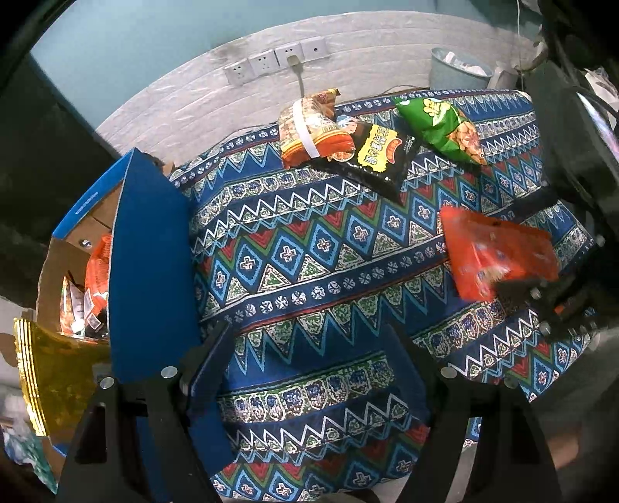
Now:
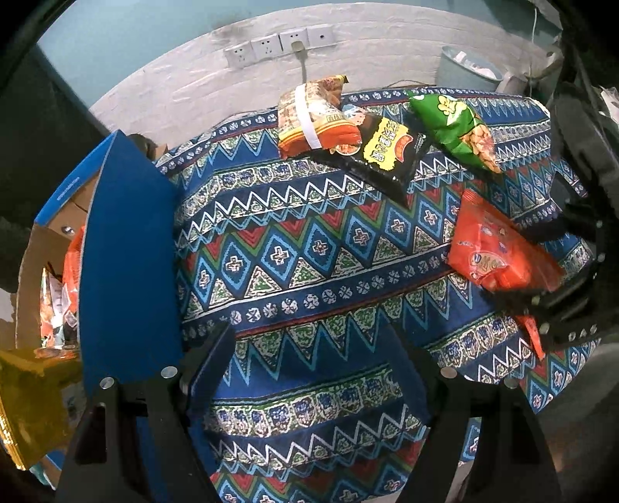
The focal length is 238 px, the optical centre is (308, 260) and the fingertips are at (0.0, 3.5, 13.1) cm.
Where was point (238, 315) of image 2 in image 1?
[253, 307]
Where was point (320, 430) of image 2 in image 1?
[331, 412]
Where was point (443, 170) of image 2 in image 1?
[434, 168]
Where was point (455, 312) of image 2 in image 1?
[453, 297]
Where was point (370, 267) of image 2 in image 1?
[370, 260]
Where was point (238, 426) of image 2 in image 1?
[254, 413]
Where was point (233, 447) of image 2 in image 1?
[250, 435]
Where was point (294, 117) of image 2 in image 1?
[293, 130]
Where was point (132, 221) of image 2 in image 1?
[152, 230]
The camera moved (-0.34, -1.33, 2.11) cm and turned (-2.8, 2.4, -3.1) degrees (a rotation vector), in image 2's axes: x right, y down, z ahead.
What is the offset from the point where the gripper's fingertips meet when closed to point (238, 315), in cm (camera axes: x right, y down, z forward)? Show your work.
Match in image 1: (253, 307)
Lens distortion: small
Corrected for the turn = (253, 307) rotated by (2.8, -2.4, 3.1) degrees = (241, 292)
Disparity in y = 292 - 315 = -23 px
Pixels from centre = 292 - 260 = 32 px
Depth = (focal length · move down - pixels from centre · move ahead) / disparity = (238 · (-1.33) - 32 · 2.11) / (-23) = (-316.54 - 67.52) / (-23) = -384.06 / (-23) = 16.7 cm
Right of the camera ≈ -5.1 cm
Down from the camera ≈ 4.0 cm
Offset = (right, down, depth) - fingertips = (-5.1, 4.0, 16.7) - (0.0, 3.5, 13.1) = (-5.1, 0.5, 3.6) cm
Is that point where the fingertips would close? no
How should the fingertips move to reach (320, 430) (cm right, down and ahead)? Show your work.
Match in image 1: (331, 412)
Lens distortion: too large to triangulate
Depth ≈ 14.0 cm
Right of the camera ≈ 0.9 cm
Down from the camera ≈ 12.3 cm
Offset = (right, down, depth) - fingertips = (0.9, 12.3, 14.0) - (0.0, 3.5, 13.1) = (0.9, 8.8, 0.9) cm
Is that point where the fingertips would close? no
